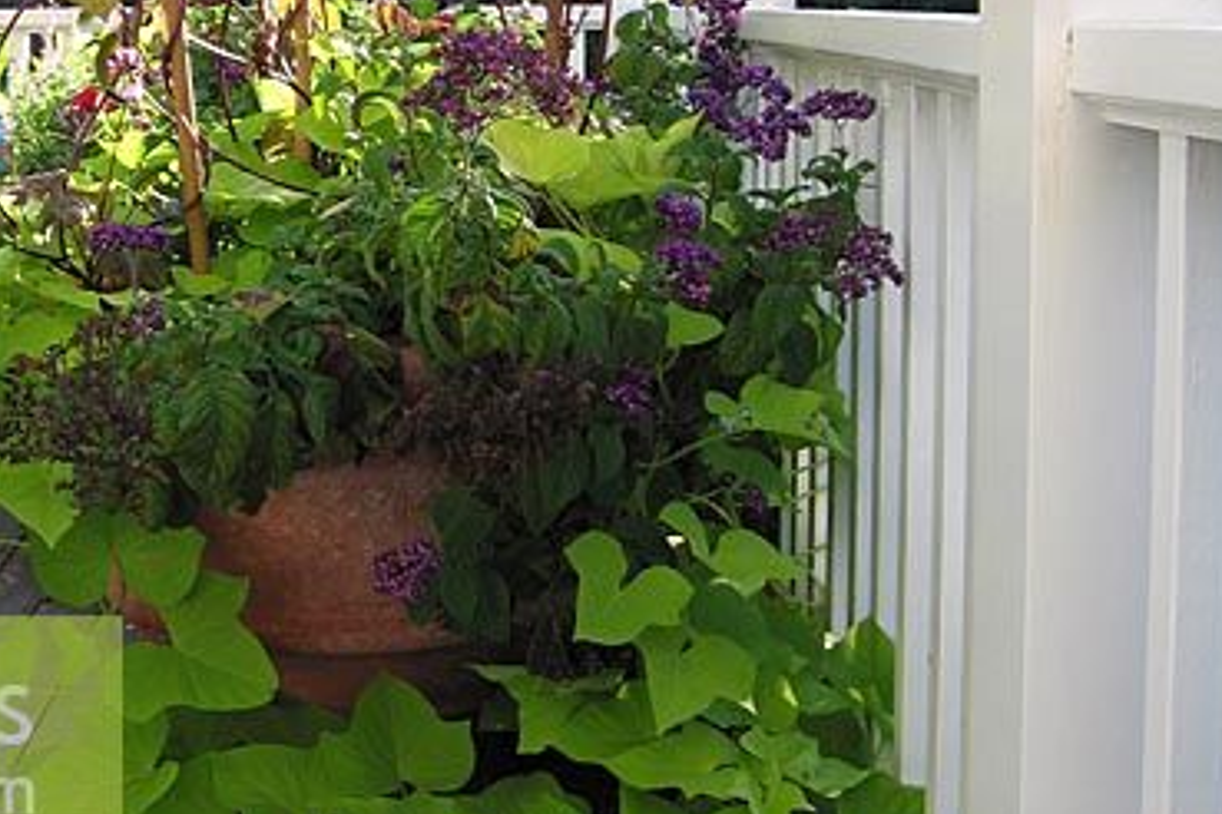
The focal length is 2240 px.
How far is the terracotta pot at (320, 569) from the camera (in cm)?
221.5
